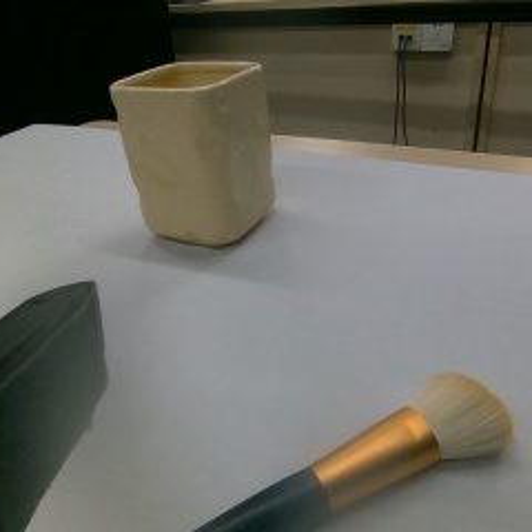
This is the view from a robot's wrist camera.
To slide the cup until it touches the golden ferrule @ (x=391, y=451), which way, right or left, must the cup be pushed as seen in the image? Return JSON. -> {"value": "right"}
Scanning the image like a line of English text, which would you come to first, the golden ferrule or the cup? Return JSON. -> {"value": "the cup"}
Which of the golden ferrule or the cup would throw a shadow covering more area if both stood equally far from a single light? Return JSON. -> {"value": "the cup"}
Which would need the larger protective sleeve, the golden ferrule or the cup? Return JSON. -> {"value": "the cup"}
